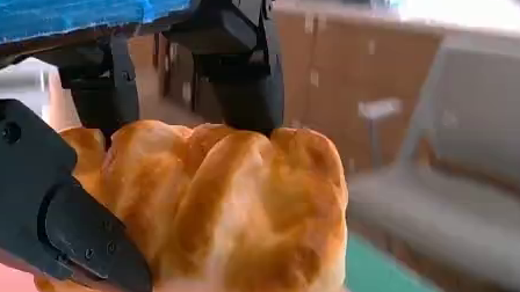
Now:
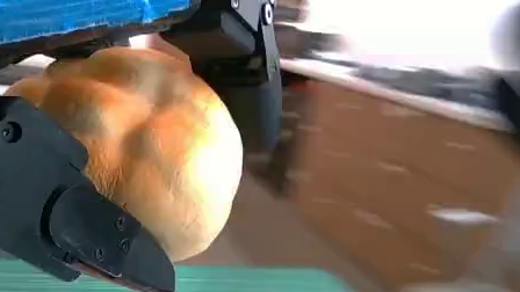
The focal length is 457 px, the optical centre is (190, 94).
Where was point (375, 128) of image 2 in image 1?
[297, 40]
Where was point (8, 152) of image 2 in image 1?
on the gripper
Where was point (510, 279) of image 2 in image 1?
[426, 157]
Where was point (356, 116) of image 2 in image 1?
[278, 31]
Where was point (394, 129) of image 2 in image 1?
[314, 38]
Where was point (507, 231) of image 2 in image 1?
[422, 115]
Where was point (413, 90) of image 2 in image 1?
out of view
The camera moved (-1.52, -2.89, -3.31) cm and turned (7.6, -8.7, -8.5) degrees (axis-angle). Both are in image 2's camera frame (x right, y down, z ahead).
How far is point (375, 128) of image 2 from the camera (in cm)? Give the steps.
Same point in image 1: (297, 40)
Lens distortion: small
With the camera's turn undone = (297, 40) rotated by (-7.6, 8.7, 8.5) degrees = (375, 122)
Disparity in y = 122 − 128 = -6 px, too small to triangulate
Depth ≈ 207.2 cm
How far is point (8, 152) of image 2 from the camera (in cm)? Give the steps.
Same point in image 1: it moves with the camera, so can't triangulate
Depth ≈ 8.1 cm
